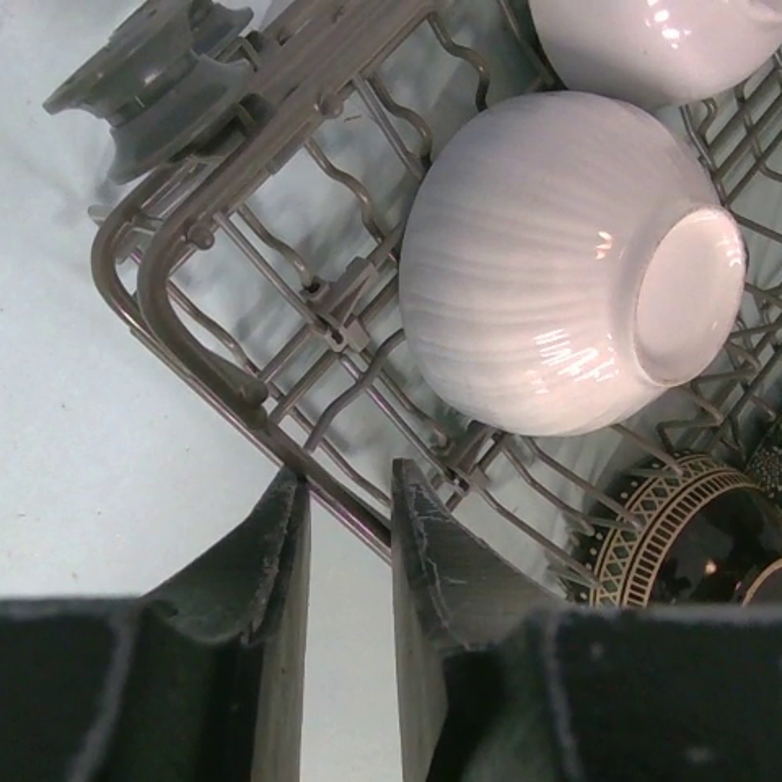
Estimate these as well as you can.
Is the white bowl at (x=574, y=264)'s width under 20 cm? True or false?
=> True
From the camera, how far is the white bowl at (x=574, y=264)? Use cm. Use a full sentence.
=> The estimated depth of the white bowl at (x=574, y=264) from the camera is 19.4 cm.
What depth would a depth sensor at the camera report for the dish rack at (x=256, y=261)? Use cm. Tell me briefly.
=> The depth at the dish rack at (x=256, y=261) is 20.8 cm.
